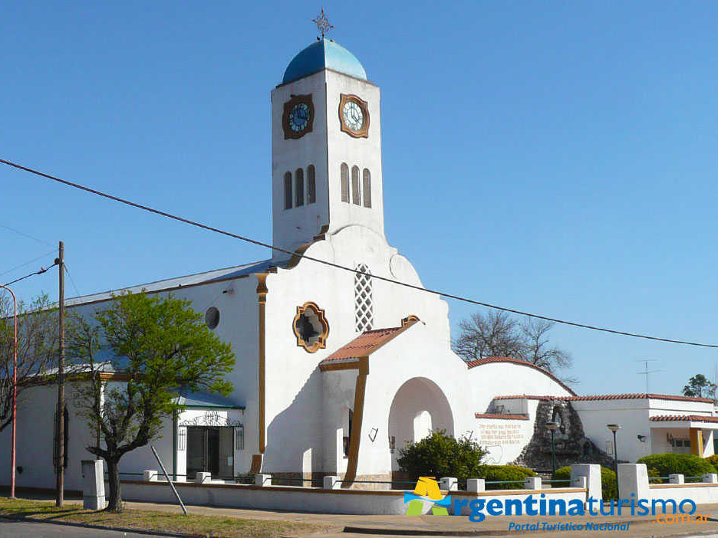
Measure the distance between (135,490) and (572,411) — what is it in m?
19.7

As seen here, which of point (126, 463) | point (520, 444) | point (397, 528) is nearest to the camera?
point (397, 528)

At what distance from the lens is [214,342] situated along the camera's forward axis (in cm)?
2631

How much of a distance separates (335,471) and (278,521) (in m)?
10.5

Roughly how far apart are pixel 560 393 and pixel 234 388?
16905 millimetres

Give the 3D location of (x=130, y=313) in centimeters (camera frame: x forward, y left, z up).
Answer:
(2549, 651, -125)

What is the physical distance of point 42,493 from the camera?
31.6 metres

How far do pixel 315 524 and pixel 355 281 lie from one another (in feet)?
50.5

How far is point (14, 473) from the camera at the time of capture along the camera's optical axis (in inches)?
1219

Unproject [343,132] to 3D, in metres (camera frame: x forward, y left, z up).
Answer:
(37.06, 0.65, 5.66)

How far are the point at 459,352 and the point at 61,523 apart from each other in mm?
48115

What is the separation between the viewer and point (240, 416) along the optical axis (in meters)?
31.7

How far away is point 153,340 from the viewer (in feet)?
82.8

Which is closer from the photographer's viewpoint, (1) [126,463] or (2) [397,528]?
(2) [397,528]

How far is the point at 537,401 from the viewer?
127 ft

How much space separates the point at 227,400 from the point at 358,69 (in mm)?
15629

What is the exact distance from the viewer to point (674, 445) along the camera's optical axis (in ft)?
128

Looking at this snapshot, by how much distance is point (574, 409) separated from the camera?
130 feet

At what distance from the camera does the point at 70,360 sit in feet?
104

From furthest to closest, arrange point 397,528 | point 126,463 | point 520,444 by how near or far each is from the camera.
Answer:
point 520,444, point 126,463, point 397,528

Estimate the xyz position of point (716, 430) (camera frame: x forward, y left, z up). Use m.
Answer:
(42.36, -16.90, -7.63)

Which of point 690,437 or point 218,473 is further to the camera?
point 690,437

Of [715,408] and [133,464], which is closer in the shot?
[133,464]
